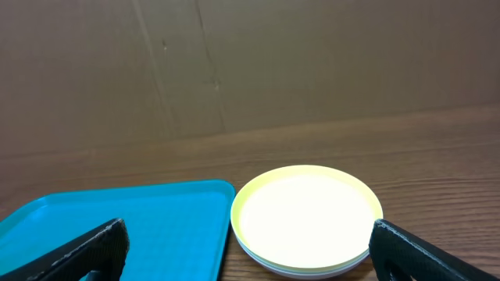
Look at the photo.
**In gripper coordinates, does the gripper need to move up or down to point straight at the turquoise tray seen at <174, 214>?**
Go down.

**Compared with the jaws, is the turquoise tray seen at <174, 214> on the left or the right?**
left

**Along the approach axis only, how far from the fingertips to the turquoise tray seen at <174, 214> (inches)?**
Close to 9.2 in.

